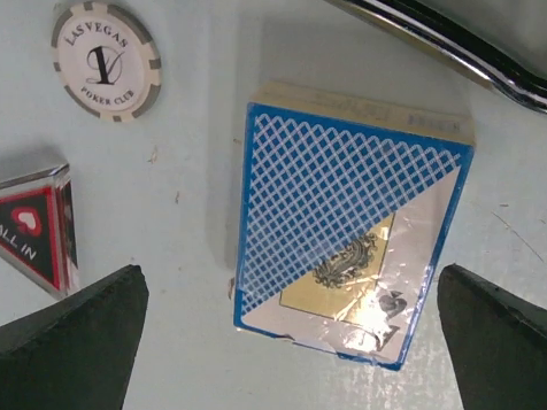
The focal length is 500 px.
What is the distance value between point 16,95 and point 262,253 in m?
0.111

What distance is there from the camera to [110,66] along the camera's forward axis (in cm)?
16.9

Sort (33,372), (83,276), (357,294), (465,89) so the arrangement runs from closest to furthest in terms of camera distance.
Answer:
(33,372)
(465,89)
(357,294)
(83,276)

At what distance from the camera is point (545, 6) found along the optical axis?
0.127 meters

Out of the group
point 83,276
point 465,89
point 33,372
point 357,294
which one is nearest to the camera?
point 33,372

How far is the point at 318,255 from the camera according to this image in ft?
0.523

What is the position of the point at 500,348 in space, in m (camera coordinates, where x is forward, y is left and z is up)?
(0.102, -0.048, -0.031)

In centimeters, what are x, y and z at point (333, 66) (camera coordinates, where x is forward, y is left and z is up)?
(15.0, -1.8, 4.2)

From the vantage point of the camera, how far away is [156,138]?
18.1 centimetres

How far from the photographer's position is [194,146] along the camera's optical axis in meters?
0.178

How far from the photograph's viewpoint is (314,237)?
0.513ft

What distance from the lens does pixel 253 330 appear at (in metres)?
0.186

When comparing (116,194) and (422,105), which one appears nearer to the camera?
(422,105)

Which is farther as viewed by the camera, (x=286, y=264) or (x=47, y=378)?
(x=286, y=264)

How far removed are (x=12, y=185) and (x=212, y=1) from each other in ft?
0.380

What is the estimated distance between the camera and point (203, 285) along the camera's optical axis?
0.211 m

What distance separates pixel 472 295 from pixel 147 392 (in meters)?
0.199

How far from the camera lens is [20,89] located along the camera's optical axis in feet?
0.614

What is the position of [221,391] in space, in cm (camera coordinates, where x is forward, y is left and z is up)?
(24.4, 2.6, -9.2)

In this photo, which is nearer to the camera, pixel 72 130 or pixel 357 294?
pixel 357 294

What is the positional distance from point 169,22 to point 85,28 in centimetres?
2.9

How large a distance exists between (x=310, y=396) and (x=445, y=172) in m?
0.138

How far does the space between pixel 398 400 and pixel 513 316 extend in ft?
0.432
